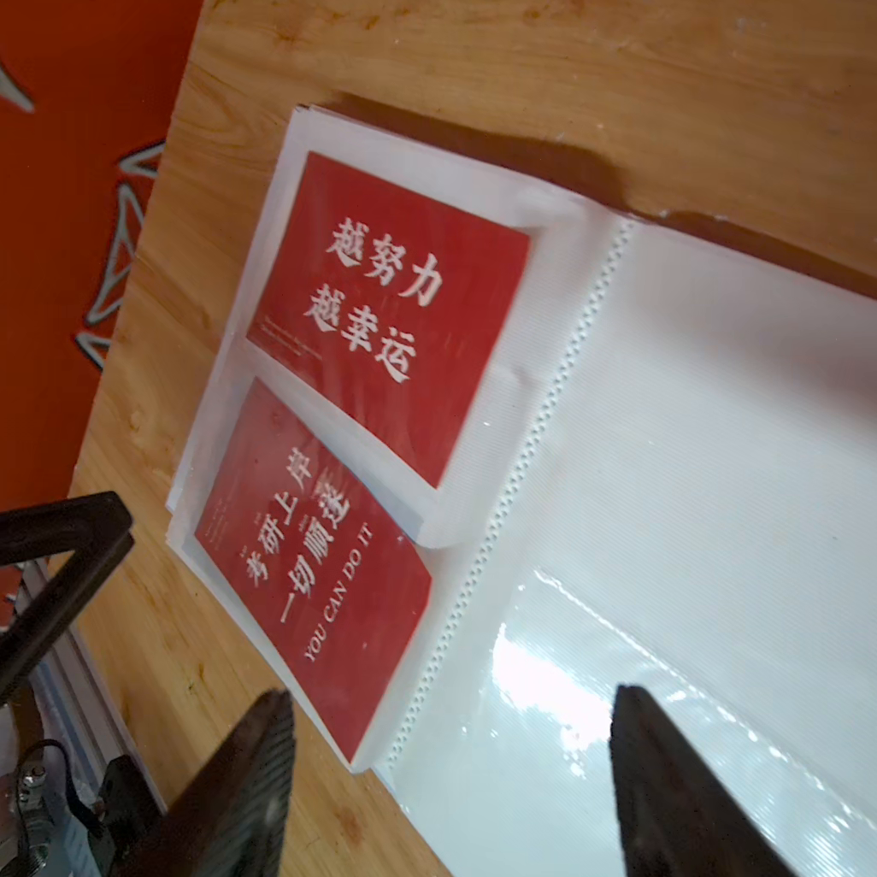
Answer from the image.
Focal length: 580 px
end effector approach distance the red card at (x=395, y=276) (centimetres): 18.2
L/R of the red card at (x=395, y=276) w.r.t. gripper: left
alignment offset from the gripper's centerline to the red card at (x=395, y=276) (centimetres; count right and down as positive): (-2.9, -2.0)
